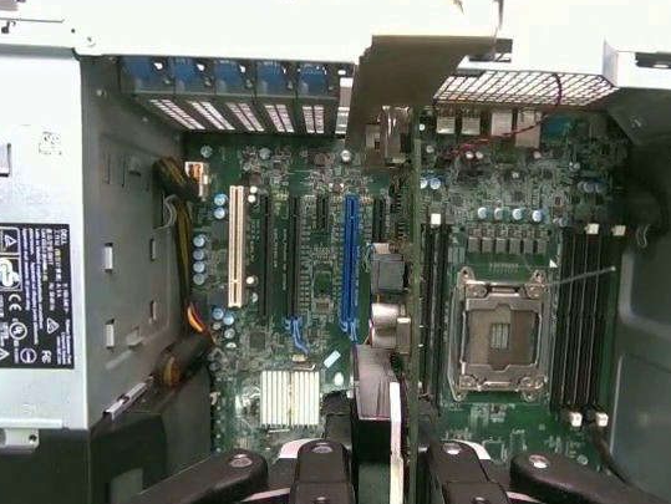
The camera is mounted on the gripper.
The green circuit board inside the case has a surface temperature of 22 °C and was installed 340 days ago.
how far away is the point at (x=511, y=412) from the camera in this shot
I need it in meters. It's roughly 0.370 m from the lens.
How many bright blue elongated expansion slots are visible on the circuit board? One
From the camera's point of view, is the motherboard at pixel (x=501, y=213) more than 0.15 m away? yep
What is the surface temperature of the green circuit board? The surface temperature of the green circuit board is 22 °C.
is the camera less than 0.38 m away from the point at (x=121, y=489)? yep
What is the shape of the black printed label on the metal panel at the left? Rectangular
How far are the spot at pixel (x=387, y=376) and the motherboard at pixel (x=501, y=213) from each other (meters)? 0.252 m
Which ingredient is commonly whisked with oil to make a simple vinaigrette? Vinegar
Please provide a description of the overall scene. The photo looks down into an open computer case containing a large green circuit board with slots, connectors and a processor socket. A dark gripper at the bottom edge holds a circuit board that is seen edge-on above the larger board. A metal panel with a black printed label is on the left side.
